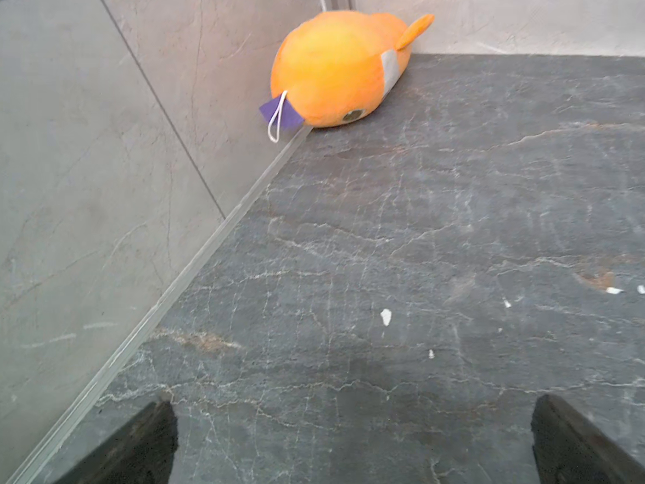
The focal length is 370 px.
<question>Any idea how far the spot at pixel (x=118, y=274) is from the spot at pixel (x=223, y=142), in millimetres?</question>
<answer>147 mm.</answer>
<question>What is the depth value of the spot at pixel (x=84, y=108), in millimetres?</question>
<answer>268 mm.</answer>
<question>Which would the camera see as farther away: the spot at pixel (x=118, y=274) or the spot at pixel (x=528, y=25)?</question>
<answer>The spot at pixel (x=528, y=25).</answer>
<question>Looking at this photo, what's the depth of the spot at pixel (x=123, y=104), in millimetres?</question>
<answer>289 mm.</answer>
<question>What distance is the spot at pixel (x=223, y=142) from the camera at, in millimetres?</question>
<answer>373 mm.</answer>
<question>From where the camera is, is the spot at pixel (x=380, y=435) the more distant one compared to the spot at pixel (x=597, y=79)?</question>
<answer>No.</answer>
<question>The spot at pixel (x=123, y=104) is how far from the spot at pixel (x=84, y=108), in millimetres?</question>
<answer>28 mm.</answer>
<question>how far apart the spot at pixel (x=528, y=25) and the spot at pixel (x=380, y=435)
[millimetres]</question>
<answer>429 mm.</answer>
